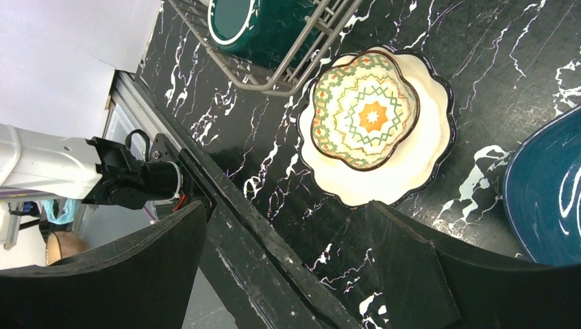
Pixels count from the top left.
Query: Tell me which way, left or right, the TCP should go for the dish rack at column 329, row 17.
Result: I'm going with right.
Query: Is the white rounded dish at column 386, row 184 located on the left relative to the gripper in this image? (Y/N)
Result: N.
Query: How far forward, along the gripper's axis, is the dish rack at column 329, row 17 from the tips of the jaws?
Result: Roughly 24.9 cm ahead of the tips.
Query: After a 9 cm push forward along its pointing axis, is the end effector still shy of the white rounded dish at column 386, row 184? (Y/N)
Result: N.
